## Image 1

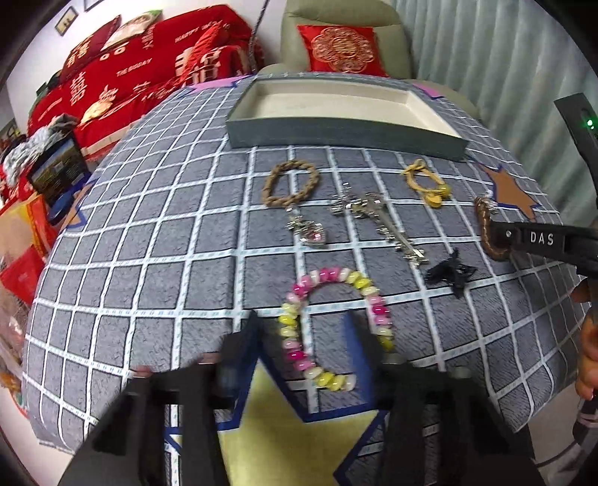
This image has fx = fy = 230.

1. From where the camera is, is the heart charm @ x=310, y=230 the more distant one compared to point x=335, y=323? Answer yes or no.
Yes.
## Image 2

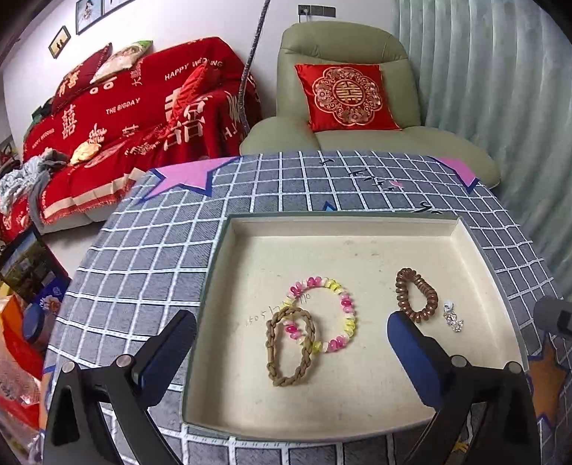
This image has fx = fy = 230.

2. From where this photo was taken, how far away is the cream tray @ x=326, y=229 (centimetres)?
25.8
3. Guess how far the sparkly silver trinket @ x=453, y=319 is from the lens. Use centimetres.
17.0
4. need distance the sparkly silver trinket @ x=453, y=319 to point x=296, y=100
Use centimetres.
106.5
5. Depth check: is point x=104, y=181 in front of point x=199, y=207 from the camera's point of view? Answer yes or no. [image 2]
No.
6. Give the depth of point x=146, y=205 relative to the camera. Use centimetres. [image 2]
34.3
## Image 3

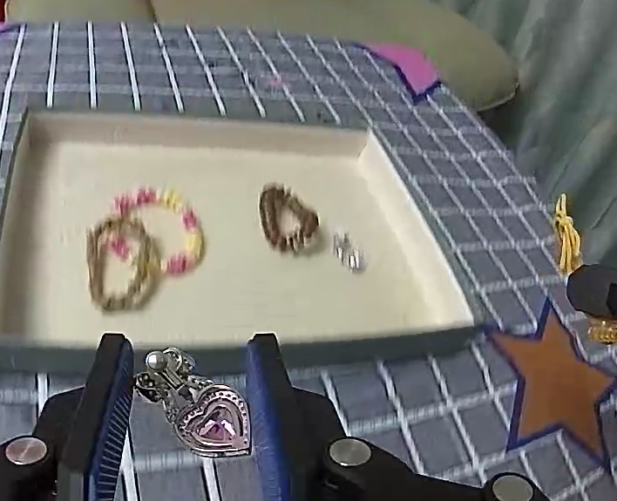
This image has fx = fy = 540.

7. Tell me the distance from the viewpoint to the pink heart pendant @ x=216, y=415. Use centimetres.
12.4
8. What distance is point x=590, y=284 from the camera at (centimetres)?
20.1
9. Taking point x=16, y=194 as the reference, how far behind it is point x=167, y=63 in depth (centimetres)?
20.3
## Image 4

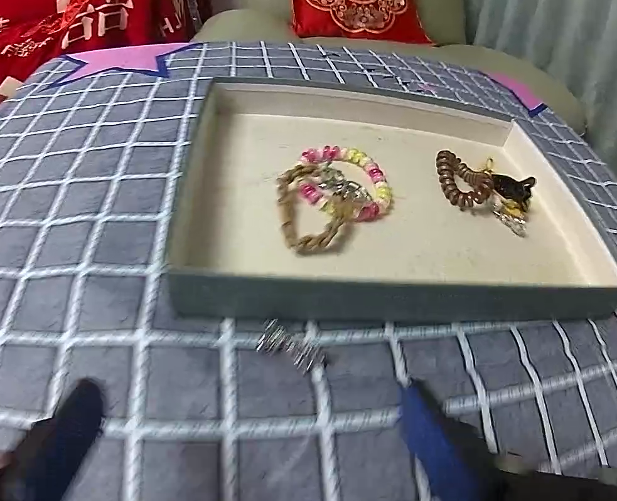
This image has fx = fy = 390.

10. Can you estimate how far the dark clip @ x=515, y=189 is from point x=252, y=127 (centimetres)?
20.9
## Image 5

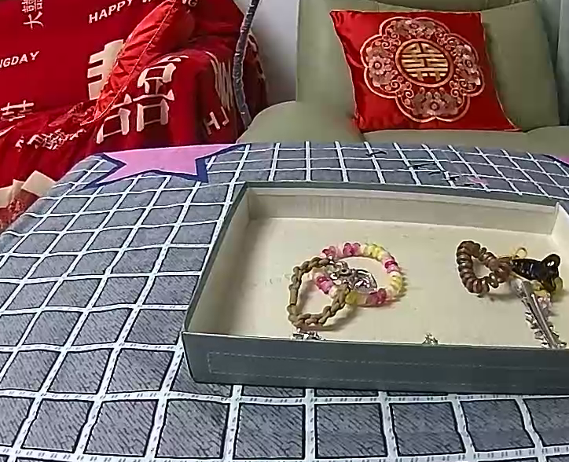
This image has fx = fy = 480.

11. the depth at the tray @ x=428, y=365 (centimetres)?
23.3
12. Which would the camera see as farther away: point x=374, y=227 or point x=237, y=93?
point x=237, y=93
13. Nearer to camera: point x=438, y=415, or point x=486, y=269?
point x=438, y=415
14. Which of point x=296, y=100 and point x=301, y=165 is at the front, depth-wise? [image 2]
point x=301, y=165
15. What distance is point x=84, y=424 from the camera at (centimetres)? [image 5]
22.9
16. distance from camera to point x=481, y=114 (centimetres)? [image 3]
111.1
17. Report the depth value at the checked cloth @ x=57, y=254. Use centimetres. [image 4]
18.7
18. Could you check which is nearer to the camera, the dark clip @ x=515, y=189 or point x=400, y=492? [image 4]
point x=400, y=492
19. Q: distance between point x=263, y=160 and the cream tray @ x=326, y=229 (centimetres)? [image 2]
23.6
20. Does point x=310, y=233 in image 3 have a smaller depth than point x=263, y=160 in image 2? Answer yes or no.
Yes.
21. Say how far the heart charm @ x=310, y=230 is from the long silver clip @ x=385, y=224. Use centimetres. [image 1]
5.7
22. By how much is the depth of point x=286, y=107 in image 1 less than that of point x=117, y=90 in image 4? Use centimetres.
4.7
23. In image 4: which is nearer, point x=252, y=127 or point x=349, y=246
point x=349, y=246
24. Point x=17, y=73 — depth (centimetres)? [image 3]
43.2
